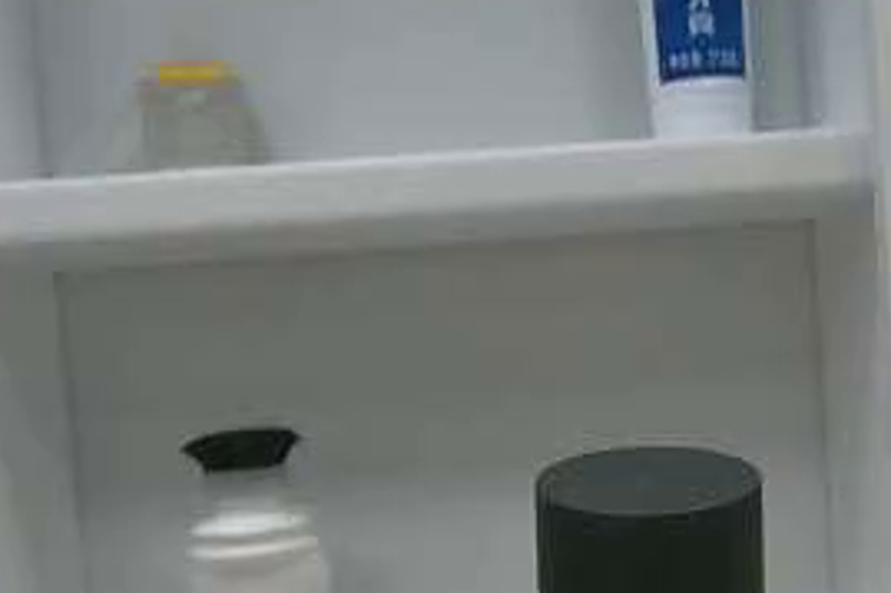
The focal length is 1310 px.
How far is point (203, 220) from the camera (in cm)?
36.0
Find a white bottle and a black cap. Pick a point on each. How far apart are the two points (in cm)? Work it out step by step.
White bottle: pixel (263, 581), depth ≈ 38.3 cm
Black cap: pixel (263, 445), depth ≈ 38.7 cm
Gap in the image plane ≈ 4.0 cm
Depth gap = 38.7 - 38.3 = 0.4 cm
Straight-line distance = √(gap in the image plane² + depth gap²) = √(4.0² + 0.4²) = 4.0 cm
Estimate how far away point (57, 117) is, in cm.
44.3
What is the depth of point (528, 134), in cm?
45.3
